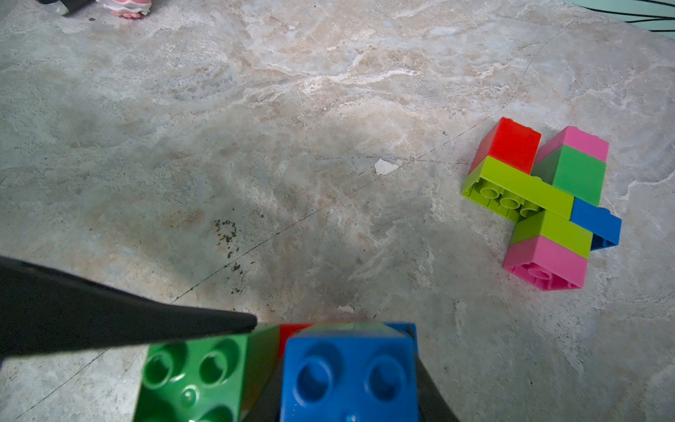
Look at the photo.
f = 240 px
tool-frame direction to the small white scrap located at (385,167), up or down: Up.
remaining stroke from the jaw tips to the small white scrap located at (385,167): 0.142 m.
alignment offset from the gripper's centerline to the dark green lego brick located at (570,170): Right by 0.173 m, then up by 0.030 m.
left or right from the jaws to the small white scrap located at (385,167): Right.
